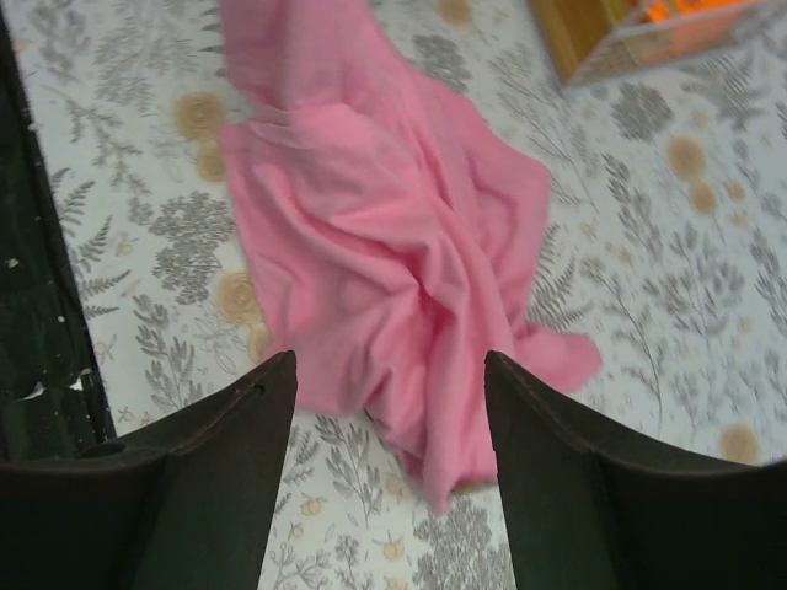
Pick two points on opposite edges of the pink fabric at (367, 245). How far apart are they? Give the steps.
Real size: about 22.8 cm
Endpoints: (254, 277), (548, 196)
Size in the image = sqrt((548 - 254)^2 + (277 - 196)^2) = 305 px
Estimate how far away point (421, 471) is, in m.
0.34
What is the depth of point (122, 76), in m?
0.36
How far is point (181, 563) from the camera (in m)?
0.07
